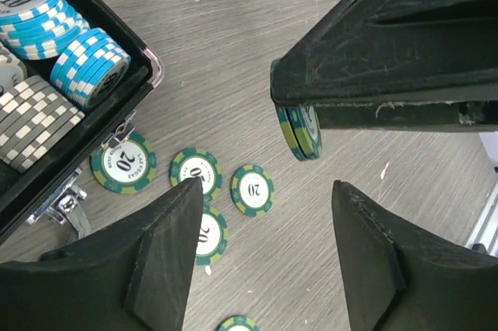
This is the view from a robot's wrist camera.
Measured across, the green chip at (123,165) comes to four centimetres.
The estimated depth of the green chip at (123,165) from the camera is twenty-three centimetres.
